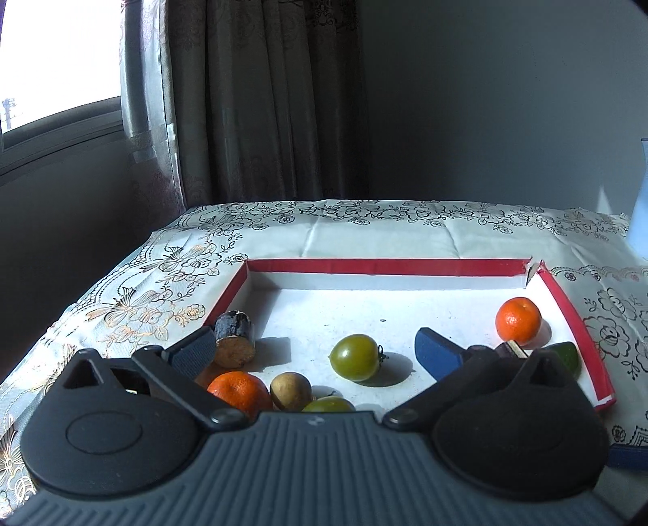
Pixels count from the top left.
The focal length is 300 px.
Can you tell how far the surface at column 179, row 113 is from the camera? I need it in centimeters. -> 52.4cm.
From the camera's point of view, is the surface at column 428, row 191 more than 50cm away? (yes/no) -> yes
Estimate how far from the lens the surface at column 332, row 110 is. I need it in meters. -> Roughly 0.984m.
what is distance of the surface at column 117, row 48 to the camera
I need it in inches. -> Somewhere near 19.7in.
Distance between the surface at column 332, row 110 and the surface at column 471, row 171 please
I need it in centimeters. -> I'd say 56.6cm.
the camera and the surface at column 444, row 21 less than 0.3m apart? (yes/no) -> no
